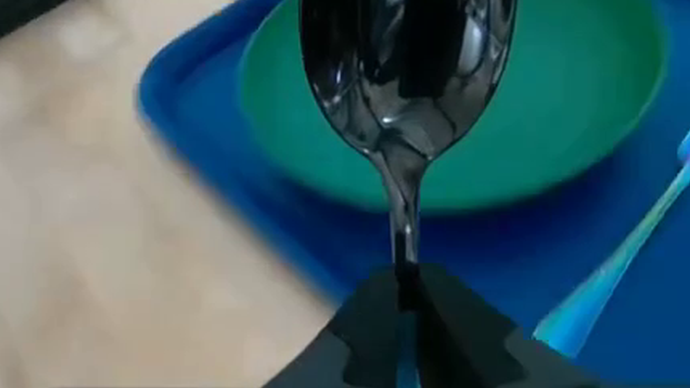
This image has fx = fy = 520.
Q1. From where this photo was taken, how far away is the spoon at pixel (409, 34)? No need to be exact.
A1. around 10 centimetres

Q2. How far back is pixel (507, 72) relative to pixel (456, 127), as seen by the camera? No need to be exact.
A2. around 22 centimetres

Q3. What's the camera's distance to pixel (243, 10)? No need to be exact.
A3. around 42 centimetres

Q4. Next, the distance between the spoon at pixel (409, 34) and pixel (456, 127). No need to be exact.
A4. around 2 centimetres

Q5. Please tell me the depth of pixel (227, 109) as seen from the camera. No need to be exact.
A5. around 37 centimetres

